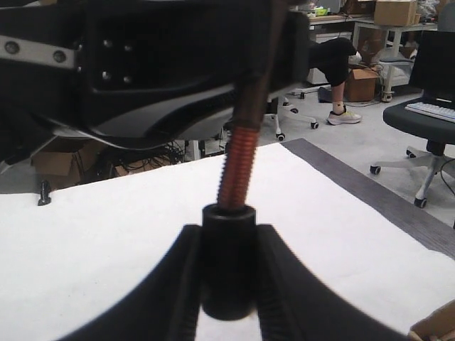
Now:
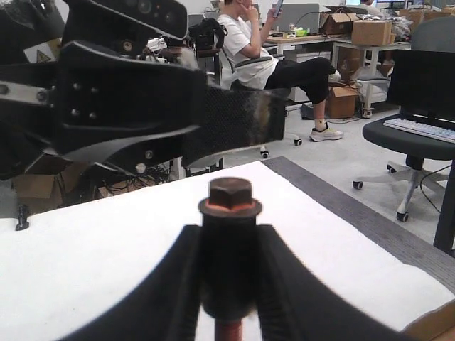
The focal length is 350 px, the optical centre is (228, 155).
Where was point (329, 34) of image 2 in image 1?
[350, 14]
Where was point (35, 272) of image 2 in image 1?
[57, 246]
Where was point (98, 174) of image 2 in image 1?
[114, 154]
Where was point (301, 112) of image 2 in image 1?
[319, 95]
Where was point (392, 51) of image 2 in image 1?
[416, 32]
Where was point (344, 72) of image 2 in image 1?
[364, 54]
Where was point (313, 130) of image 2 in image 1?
[331, 113]
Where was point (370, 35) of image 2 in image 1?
[394, 15]
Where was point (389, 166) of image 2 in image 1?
[408, 151]
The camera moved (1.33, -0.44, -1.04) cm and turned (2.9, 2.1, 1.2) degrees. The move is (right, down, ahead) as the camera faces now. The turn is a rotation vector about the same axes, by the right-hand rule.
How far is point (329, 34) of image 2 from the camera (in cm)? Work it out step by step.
In image 1: (350, 14)
Lens distortion: small
Corrected for the turn = (350, 14) rotated by (-2.9, -2.1, -1.2) degrees = (331, 33)
Disparity in x = 331 - 329 = 2 px, too small to triangulate
Estimated depth: about 318.7 cm
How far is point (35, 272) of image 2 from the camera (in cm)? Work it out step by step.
In image 1: (57, 246)
Lens distortion: small
Corrected for the turn = (57, 246) rotated by (-2.9, -2.1, -1.2) degrees = (40, 271)
Disparity in x = 40 - 35 = 5 px, too small to triangulate
Estimated depth: about 53.1 cm
